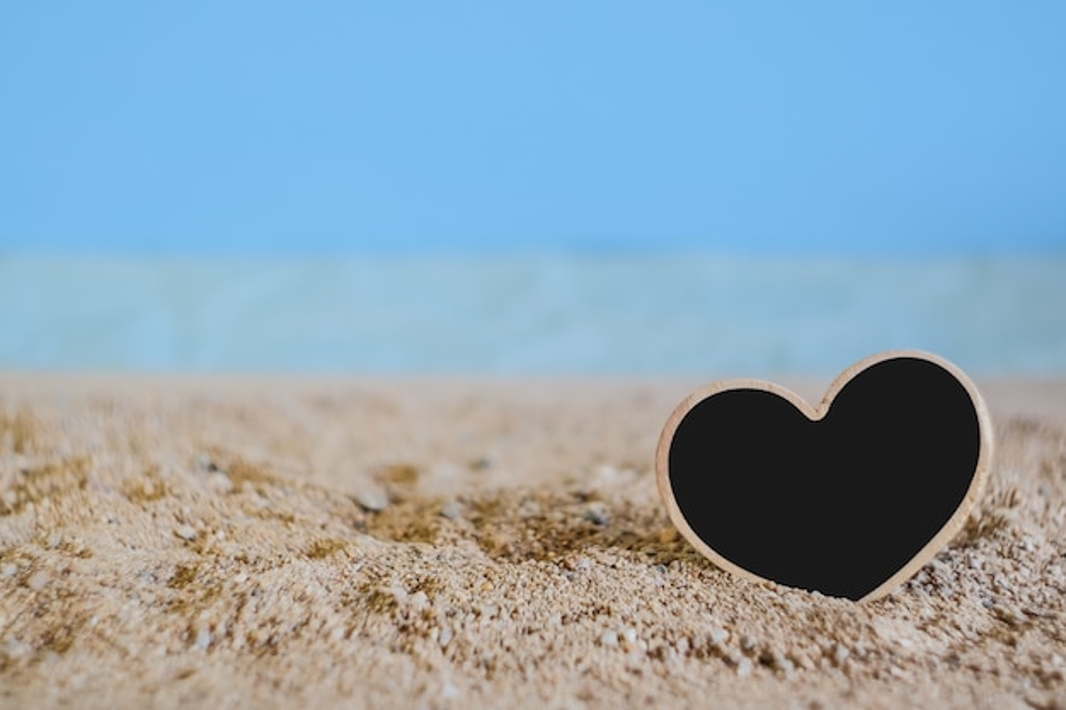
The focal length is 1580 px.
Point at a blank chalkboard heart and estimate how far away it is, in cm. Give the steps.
Pixel: (830, 474)
Edges: (663, 498), (990, 450)
Span in the image = sqrt((990 - 663)^2 + (498 - 450)^2) = 331 px
Physical span: about 6.8 cm
Depth = focal length * physical span / span in the image = 1580 * 6.8 / 331 = 32.5 cm
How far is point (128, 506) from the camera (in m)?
0.37
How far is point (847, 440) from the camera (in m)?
0.32
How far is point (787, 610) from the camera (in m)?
0.32
